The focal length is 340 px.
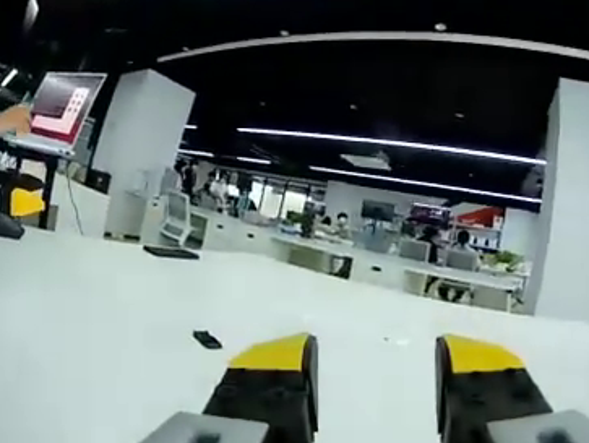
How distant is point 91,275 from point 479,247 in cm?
422.2

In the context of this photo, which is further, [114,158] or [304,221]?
[114,158]

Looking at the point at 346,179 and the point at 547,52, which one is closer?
the point at 547,52

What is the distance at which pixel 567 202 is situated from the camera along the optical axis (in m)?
1.932

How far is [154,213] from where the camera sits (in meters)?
3.730

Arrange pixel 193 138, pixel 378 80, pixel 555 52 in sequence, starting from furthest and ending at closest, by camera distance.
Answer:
pixel 193 138, pixel 378 80, pixel 555 52

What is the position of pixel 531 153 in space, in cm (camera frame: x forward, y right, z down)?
(352.1, 298.1, -84.8)

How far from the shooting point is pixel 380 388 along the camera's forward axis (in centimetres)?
32.0

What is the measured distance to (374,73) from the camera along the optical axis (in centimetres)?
328.2

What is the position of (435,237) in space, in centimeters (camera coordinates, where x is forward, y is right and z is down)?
(396.2, 172.8, 22.0)

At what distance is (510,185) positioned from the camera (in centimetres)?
364.2

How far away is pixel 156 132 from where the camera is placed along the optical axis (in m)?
4.516

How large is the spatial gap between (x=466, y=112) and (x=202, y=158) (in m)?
3.732

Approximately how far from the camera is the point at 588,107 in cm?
183.4

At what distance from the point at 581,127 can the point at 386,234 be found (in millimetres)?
2665

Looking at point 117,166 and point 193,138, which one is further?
point 193,138

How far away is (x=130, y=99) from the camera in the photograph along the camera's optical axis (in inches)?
168.72

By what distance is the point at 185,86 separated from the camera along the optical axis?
4811mm

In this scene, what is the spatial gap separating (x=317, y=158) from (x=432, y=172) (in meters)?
1.499

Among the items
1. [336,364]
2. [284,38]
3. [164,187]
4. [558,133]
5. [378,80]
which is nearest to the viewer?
[336,364]

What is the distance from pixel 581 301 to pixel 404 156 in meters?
2.885

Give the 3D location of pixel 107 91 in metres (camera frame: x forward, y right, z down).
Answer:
(4.517, -3.053, -1.870)

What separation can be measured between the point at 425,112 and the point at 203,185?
3.242 meters
